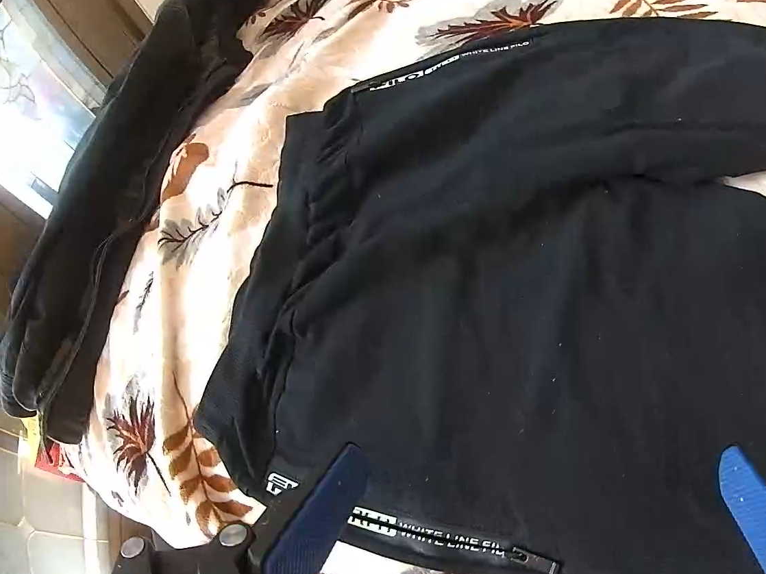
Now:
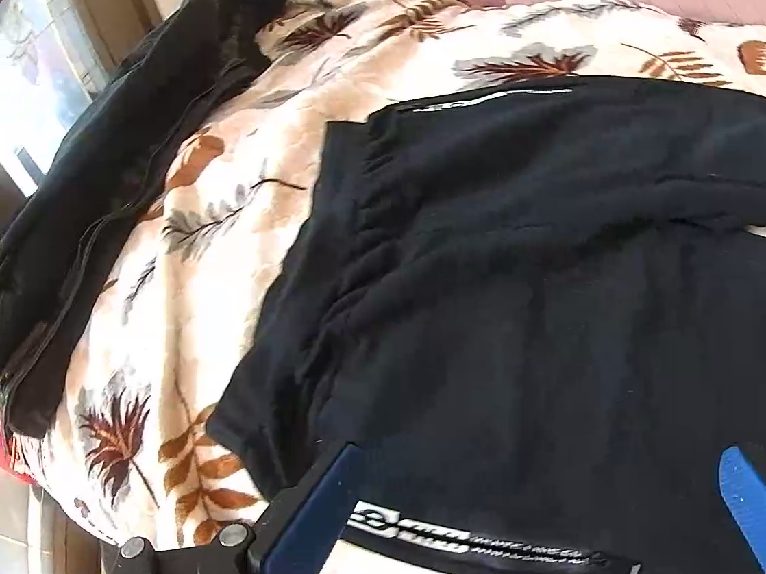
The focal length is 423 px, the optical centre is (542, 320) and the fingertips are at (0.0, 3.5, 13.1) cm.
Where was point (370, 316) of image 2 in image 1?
[315, 309]
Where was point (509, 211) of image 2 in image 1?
[451, 184]
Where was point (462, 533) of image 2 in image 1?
[390, 517]
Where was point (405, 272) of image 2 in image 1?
[348, 261]
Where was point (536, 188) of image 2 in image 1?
[481, 156]
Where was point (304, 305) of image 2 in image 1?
[263, 302]
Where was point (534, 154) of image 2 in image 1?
[485, 119]
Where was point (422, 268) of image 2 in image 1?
[362, 255]
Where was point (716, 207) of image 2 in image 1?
[676, 157]
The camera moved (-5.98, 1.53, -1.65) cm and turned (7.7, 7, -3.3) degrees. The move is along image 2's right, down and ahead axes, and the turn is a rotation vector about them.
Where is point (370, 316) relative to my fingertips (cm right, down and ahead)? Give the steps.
Match in image 1: (315, 309)
Lens distortion: too large to triangulate
Estimated depth ≈ 20.6 cm
Right of the camera ≈ -8.9 cm
Down from the camera ≈ -0.2 cm
Offset = (right, down, depth) - fingertips = (-8.9, -0.2, 20.6) - (0.0, 3.5, 13.1) = (-8.9, -3.7, 7.5) cm
Between the fingers? no
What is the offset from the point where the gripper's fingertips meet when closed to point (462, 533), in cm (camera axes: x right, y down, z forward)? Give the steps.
Match in image 1: (390, 517)
Lens distortion: too large to triangulate
Estimated depth ≈ 16.7 cm
Right of the camera ≈ -3.5 cm
Down from the camera ≈ 9.4 cm
Offset = (right, down, depth) - fingertips = (-3.5, 9.4, 16.7) - (0.0, 3.5, 13.1) = (-3.5, 5.9, 3.6) cm
Between the fingers? no
